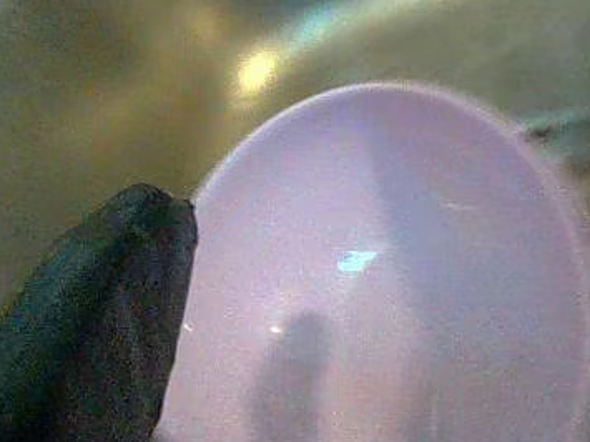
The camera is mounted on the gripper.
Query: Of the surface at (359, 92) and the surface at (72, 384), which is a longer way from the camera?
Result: Looking at the surface at (359, 92) and the surface at (72, 384), the one further back is the surface at (359, 92).
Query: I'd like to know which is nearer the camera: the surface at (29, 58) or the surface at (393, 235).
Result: Between the surface at (29, 58) and the surface at (393, 235), the one closer to the camera is the surface at (393, 235).
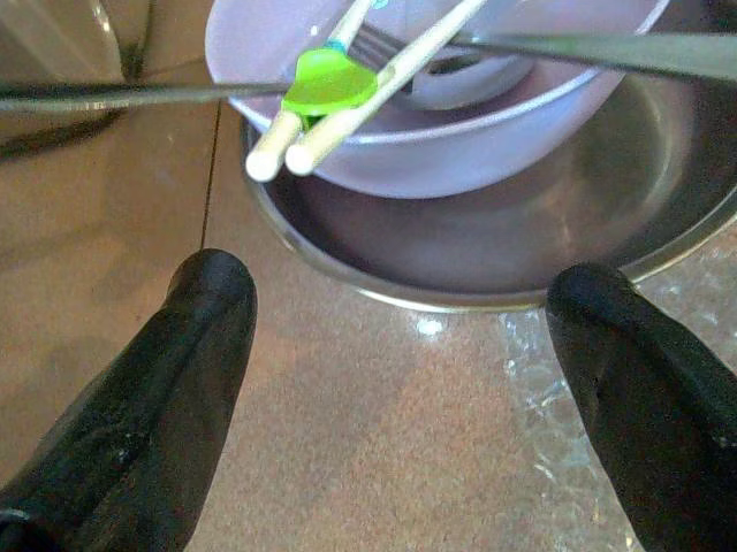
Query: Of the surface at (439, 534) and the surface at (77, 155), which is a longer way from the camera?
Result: Looking at the surface at (439, 534) and the surface at (77, 155), the one further back is the surface at (77, 155).
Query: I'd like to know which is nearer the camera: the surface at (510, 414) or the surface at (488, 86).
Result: Between the surface at (510, 414) and the surface at (488, 86), the one closer to the camera is the surface at (510, 414).
